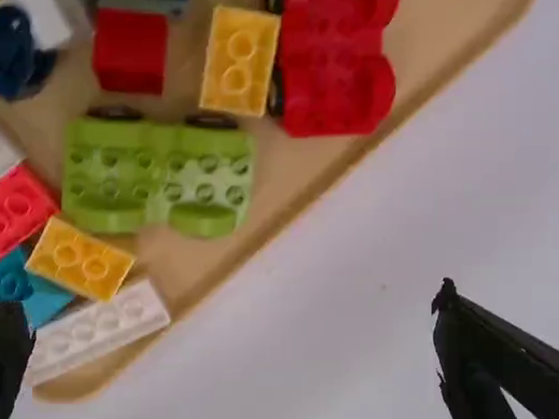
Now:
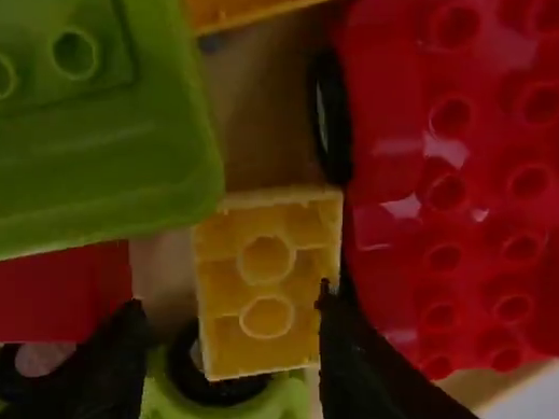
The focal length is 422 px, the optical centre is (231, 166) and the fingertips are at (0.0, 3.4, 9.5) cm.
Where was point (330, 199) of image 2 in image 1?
[273, 19]
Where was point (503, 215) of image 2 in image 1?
[342, 42]
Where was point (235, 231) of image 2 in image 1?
[230, 27]
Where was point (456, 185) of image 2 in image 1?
[324, 23]
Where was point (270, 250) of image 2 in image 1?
[244, 42]
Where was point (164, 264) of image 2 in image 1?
[180, 80]
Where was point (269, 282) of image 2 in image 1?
[241, 59]
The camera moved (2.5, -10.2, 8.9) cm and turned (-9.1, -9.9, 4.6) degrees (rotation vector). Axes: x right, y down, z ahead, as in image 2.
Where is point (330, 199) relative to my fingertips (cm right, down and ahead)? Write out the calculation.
Match in image 1: (273, 19)
Lens distortion: small
Without the rotation = (273, 19) rotated by (9.1, 9.9, -4.6) degrees = (339, -74)
Parallax in y = -74 - 199 = -273 px
Pixels from centre = -74 - 166 = -240 px
Depth = (focal length * move down - pixels from centre * move ahead) / parallax = (422 * (-10.2) - (-240) * 8.9) / (-273) = (-4304.4 - (-2136)) / (-273) = -2168.4 / (-273) = 7.9 cm
Right of the camera = (x - centre x) * depth / focal length = (330 - 231) * 7.9 / 422 = 1.9 cm
Down from the camera = (y - centre y) * depth / focal length = (199 - 166) * 7.9 / 422 = 0.6 cm
From the fingertips = (right, down, depth) - fingertips = (1.9, 0.6, 7.9) - (0.0, 3.4, 9.5) = (1.9, -2.8, -1.6) cm
Would the fingertips close on that exact spot? no
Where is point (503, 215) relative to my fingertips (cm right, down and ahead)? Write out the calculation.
Match in image 1: (342, 42)
Lens distortion: small
Without the rotation = (342, 42) rotated by (9.1, 9.9, -4.6) degrees = (420, -59)
Parallax in y = -59 - 215 = -274 px
Pixels from centre = -59 - 166 = -225 px
Depth = (focal length * move down - pixels from centre * move ahead) / parallax = (422 * (-10.2) - (-225) * 8.9) / (-274) = (-4304.4 - (-2002.5)) / (-274) = -2301.9 / (-274) = 8.4 cm
Right of the camera = (x - centre x) * depth / focal length = (503 - 231) * 8.4 / 422 = 5.4 cm
Down from the camera = (y - centre y) * depth / focal length = (215 - 166) * 8.4 / 422 = 1.0 cm
From the fingertips = (right, down, depth) - fingertips = (5.4, 1.0, 8.4) - (0.0, 3.4, 9.5) = (5.4, -2.4, -1.1) cm
Would the fingertips close on that exact spot? no
